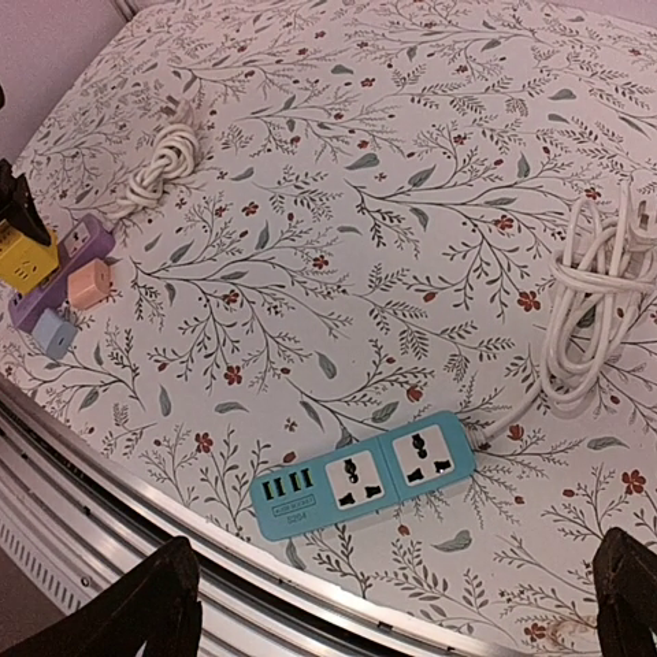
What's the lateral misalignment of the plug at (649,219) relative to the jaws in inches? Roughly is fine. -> 8 in to the right.
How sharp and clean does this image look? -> It is slightly soft and grainy, but the main objects are still easy to make out.
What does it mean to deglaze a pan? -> Adding liquid to loosen the browned bits
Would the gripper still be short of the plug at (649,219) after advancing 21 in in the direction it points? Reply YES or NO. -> NO.
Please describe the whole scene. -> A white surface with a pattern of branches, leaves and red flowers holds a blue-green block with sockets and a bundled white cord. At the upper left, a dark gripper is at a yellow cube beside a purple strip, with small peach and light blue pieces next to it. Metal rails run along the lower left edge, and dark gripper fingers show at the bottom corners.
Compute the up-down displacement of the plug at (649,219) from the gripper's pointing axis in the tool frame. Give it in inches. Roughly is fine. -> 1 in up.
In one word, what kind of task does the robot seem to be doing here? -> Plugging
